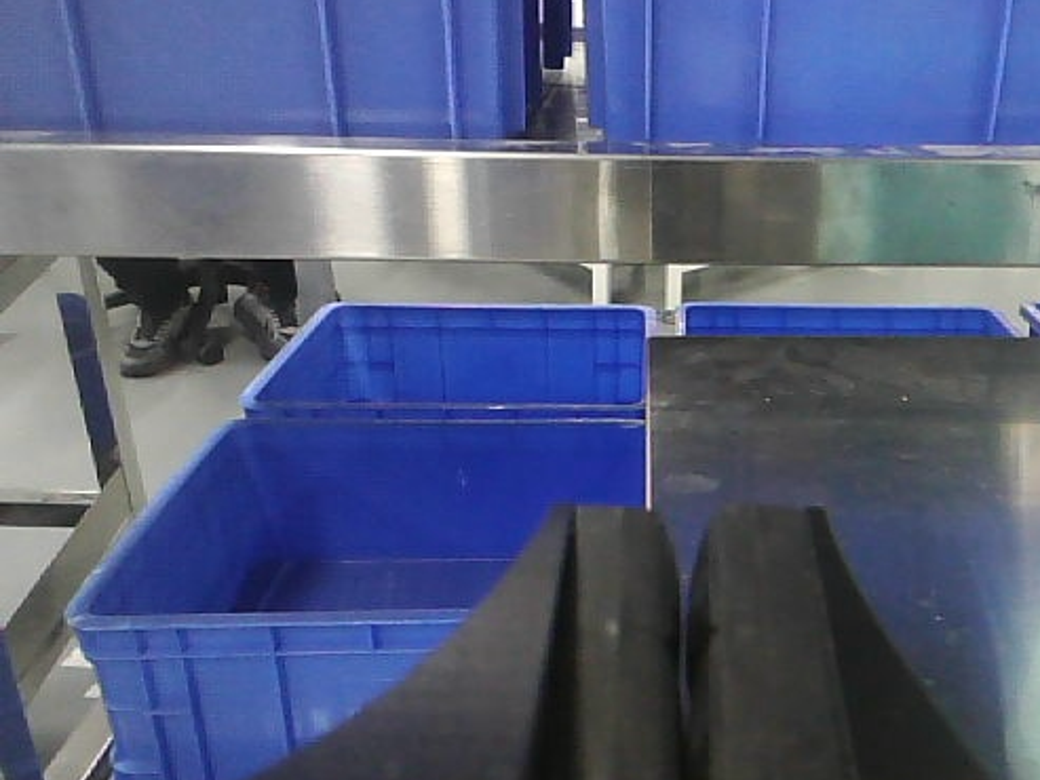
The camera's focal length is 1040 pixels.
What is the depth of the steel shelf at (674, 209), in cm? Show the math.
Actual size: about 5.6 cm
Endpoints: (674, 263), (675, 159)
Apparent size = sqrt((675 - 674)^2 + (263 - 159)^2) = 104 px
Distance = focal length * actual size / apparent size = 1040 * 5.6 / 104 = 56.0 cm
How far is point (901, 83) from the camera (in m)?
0.600
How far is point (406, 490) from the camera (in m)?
1.006
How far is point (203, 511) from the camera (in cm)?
90.6
